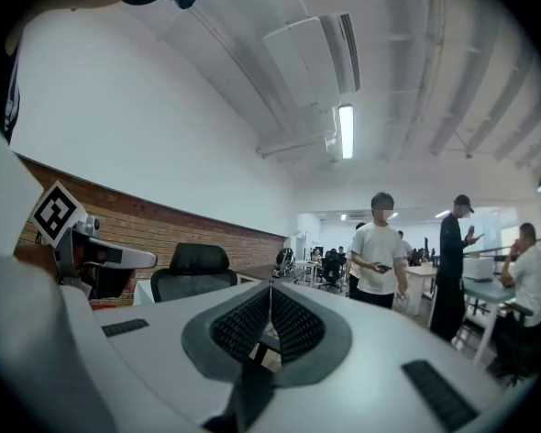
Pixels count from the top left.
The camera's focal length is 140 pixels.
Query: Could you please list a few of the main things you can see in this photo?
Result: People, office chairs, desks, a ceiling light, a brick wall
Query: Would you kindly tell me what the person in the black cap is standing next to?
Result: The person in the black cap is standing next to a desk.
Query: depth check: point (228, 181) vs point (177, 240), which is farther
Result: point (228, 181)
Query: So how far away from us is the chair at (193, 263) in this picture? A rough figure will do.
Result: 0.7 m
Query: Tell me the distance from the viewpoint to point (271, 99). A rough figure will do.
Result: 1.7 m
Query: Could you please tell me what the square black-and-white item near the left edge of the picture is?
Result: A printed marker with a black-and-white pattern
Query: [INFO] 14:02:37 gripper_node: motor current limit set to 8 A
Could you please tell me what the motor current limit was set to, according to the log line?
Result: The motor current limit was set to 8 A.
